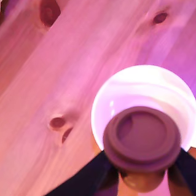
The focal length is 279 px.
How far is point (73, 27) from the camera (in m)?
0.330
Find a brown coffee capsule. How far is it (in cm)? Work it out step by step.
Pixel: (142, 140)
Endpoints: (115, 166), (174, 123)
Size in pixels = √((174 - 115)² + (166 - 123)²) = 73 px
Actual size ≈ 2.5 cm
Distance = focal length × actual size / size in pixels = 279 × 2.5 / 73 = 9.6 cm
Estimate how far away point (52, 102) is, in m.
0.305
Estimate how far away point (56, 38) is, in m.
0.328
